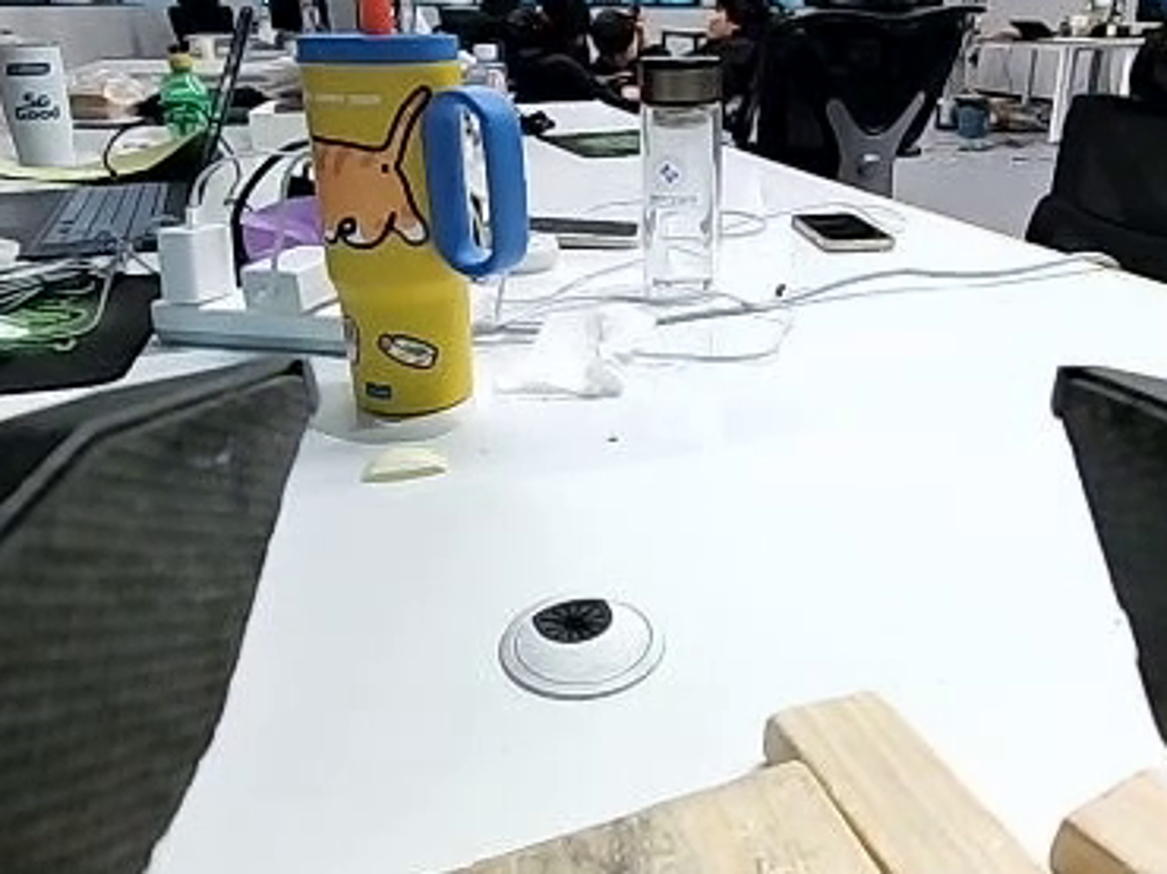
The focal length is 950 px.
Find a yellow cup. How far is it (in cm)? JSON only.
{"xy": [389, 99], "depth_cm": 48.8}
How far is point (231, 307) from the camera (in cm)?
66.3
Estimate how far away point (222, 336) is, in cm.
65.8
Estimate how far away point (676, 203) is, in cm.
73.9
